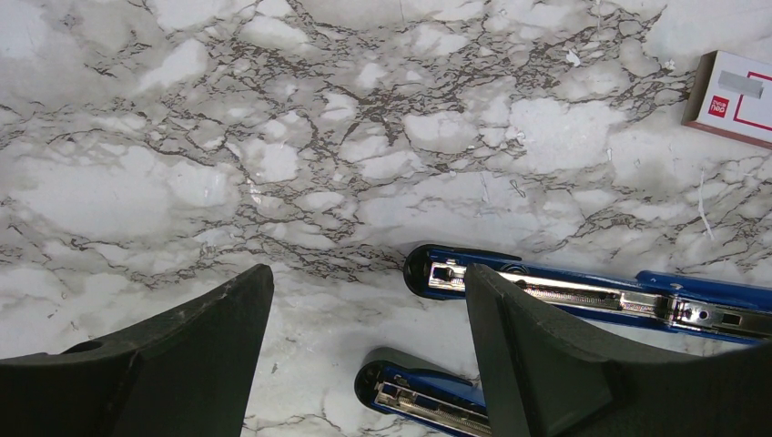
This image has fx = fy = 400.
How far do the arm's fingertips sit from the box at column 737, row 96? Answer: 0.222 m in a straight line.
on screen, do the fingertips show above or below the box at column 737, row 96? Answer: In the shot, the fingertips are below the box at column 737, row 96.
